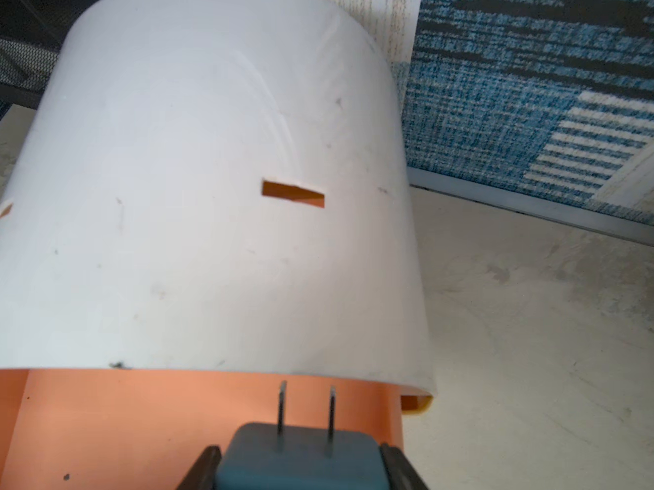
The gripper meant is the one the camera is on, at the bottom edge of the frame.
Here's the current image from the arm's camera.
> I'm aiming for the pulled-out peach-orange drawer at pixel (69, 451): left or right from here?
left
> Suppose you drive the end effector forward by 9.9 cm. Would you still come up short of the pulled-out peach-orange drawer at pixel (69, 451)? Answer yes or no.
no
